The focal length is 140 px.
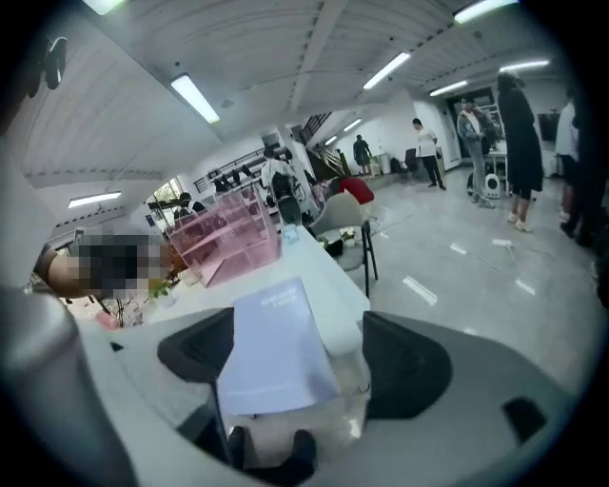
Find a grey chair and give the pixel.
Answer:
(347,224)

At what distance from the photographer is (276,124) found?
3.21m

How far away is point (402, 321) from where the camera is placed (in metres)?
0.06

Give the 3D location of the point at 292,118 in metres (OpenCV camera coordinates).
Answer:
(-0.178, -3.345, 3.203)

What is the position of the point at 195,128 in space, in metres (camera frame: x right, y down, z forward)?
(-2.098, -2.299, 2.096)

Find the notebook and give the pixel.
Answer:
[276, 347]

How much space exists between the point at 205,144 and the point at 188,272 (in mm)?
4010

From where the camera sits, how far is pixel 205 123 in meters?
1.98

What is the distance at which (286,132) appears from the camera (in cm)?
335.5

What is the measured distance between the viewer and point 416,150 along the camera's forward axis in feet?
10.59

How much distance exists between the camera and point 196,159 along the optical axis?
10.328ft

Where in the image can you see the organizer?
(228, 238)

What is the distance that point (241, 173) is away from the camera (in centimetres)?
302.7

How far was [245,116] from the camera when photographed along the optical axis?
8.716 feet
